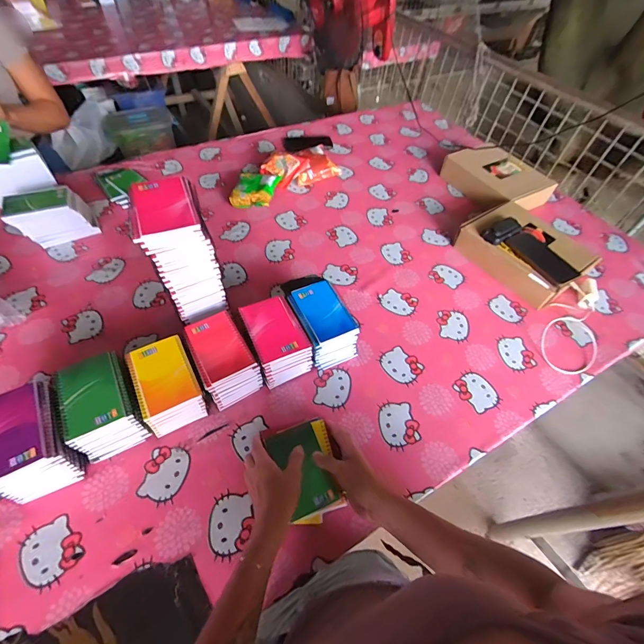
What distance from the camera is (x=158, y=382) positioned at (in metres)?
0.547

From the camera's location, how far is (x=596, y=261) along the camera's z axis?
3.117 feet

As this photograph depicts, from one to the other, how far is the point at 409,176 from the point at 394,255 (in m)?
0.427

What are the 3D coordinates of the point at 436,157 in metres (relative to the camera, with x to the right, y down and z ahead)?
(0.429, -0.617, 1.273)

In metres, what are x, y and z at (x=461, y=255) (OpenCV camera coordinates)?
(0.388, -0.187, 0.949)

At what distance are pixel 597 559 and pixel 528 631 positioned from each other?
1.756 metres

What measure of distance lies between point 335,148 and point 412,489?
3.718 ft

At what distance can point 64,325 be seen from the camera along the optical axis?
725 mm

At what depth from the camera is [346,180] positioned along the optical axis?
1.122m

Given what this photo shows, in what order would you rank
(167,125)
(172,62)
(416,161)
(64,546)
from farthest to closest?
1. (167,125)
2. (172,62)
3. (416,161)
4. (64,546)

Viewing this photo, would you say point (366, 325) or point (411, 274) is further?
point (411, 274)

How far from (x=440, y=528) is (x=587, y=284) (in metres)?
0.756

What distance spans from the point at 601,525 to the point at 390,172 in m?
1.218

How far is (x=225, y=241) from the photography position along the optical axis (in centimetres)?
91.2

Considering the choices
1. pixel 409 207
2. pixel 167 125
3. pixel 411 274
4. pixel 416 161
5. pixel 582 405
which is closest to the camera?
pixel 411 274

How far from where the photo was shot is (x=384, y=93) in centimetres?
175.4

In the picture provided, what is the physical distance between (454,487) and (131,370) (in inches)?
56.97

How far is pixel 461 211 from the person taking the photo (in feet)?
3.448

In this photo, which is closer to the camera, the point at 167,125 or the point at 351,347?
the point at 351,347

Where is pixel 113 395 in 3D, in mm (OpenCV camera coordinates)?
(-332, 116, 540)

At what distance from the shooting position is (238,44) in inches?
75.26

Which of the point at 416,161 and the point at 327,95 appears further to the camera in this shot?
the point at 327,95

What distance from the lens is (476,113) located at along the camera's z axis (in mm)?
1390
